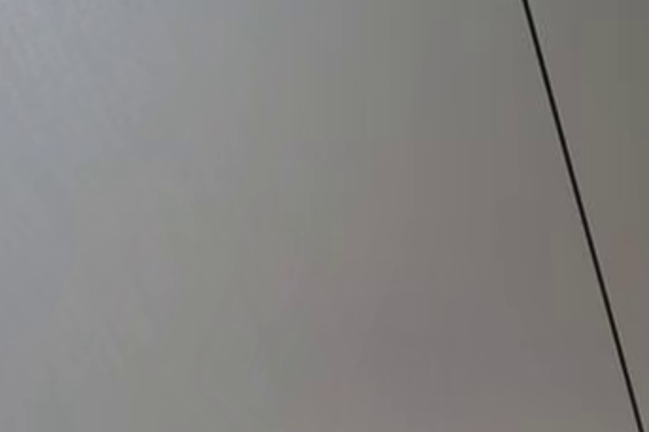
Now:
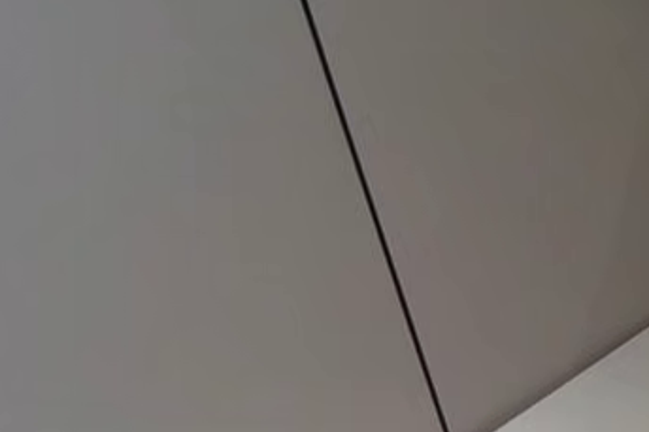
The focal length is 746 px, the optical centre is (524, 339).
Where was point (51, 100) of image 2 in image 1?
[366, 206]
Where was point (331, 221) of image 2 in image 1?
[565, 295]
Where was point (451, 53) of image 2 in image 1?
out of view
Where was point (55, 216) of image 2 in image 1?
[363, 294]
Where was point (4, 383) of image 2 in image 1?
[320, 423]
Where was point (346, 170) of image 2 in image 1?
[580, 251]
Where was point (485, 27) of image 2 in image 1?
out of view
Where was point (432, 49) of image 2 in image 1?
out of view
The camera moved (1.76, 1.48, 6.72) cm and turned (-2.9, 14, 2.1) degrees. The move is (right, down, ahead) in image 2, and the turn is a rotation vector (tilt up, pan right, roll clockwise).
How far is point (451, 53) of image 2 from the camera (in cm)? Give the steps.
Same point in image 1: out of view, so can't triangulate
Estimated depth: about 49.8 cm
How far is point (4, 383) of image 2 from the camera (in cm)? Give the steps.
Same point in image 1: (320, 423)
Lens distortion: too large to triangulate
Estimated depth: about 36.2 cm
